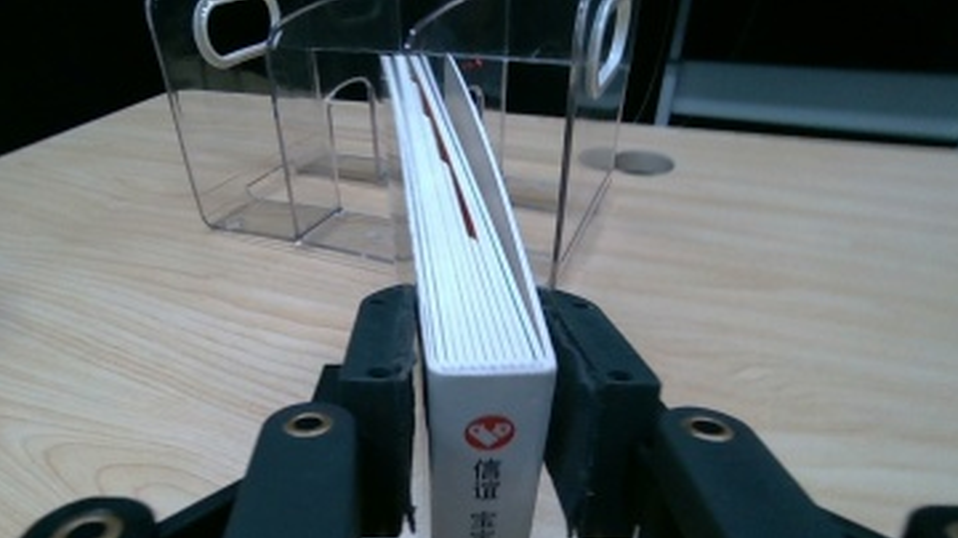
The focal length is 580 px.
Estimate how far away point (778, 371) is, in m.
0.250
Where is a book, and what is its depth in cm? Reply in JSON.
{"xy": [467, 262], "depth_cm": 9.8}
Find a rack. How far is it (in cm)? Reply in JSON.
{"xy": [302, 145], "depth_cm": 33.6}
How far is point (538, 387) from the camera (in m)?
0.080
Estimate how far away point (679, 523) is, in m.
0.063
